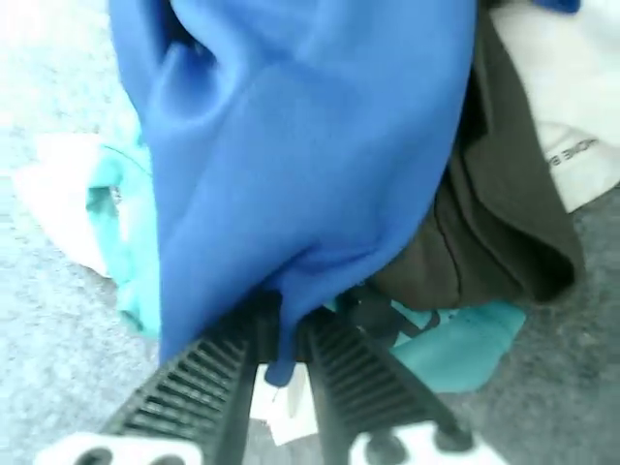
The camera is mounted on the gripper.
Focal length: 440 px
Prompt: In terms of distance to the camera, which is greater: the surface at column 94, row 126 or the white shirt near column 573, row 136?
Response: The more distant is the surface at column 94, row 126.

